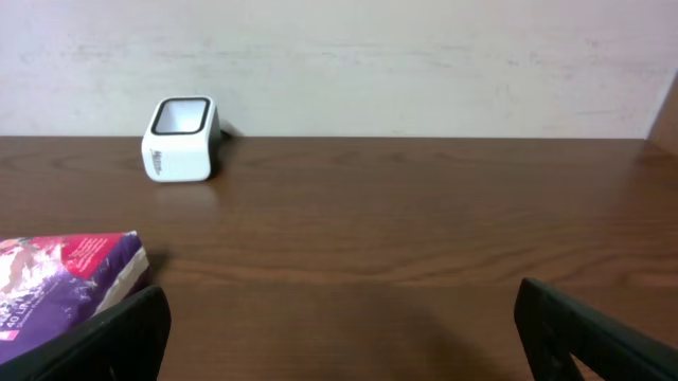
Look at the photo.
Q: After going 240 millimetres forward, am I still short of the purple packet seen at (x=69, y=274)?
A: No
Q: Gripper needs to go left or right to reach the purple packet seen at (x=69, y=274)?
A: Left
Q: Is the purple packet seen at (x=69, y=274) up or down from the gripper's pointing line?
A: Down
